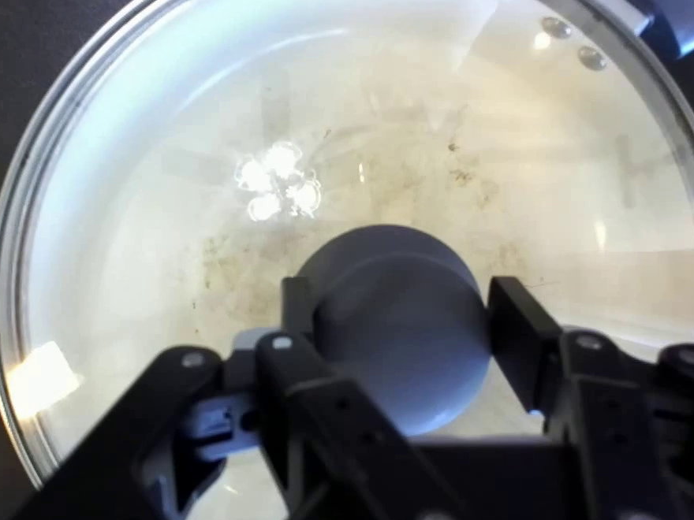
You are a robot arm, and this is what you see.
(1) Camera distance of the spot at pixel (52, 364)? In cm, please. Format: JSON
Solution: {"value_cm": 20.5}
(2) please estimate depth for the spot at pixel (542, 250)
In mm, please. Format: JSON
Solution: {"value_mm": 243}
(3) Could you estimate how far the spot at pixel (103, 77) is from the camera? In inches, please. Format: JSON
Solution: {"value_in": 7.5}
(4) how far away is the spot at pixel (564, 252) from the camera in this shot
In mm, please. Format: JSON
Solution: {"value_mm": 242}
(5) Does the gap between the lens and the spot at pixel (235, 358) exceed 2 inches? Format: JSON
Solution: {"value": true}
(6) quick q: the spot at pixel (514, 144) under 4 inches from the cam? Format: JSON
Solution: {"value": false}
